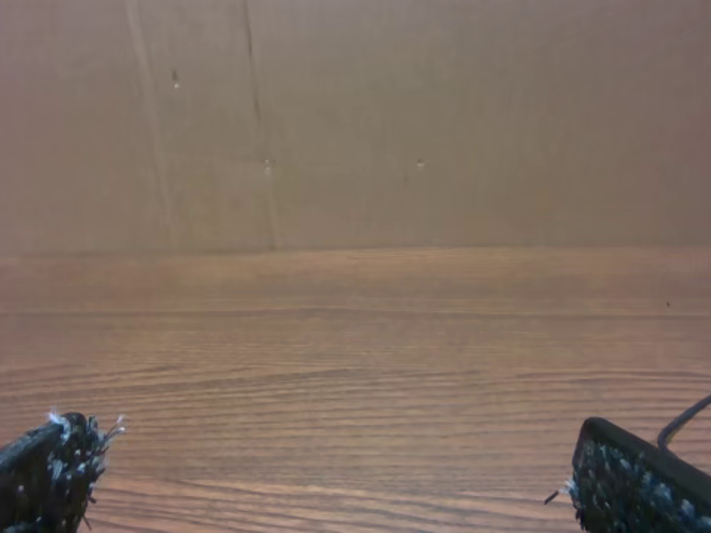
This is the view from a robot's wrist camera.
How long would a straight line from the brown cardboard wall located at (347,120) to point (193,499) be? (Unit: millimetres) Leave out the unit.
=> 438
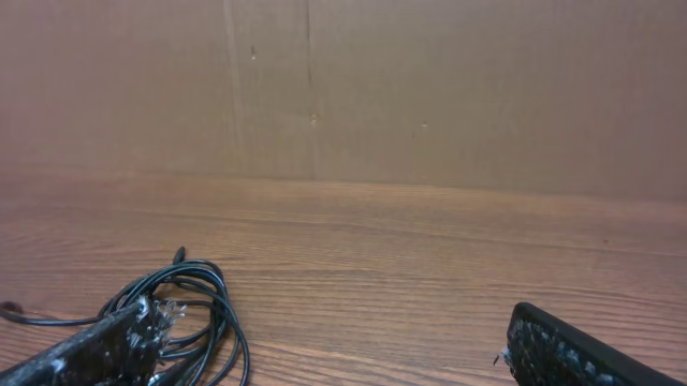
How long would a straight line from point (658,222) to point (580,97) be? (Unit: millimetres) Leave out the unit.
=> 211
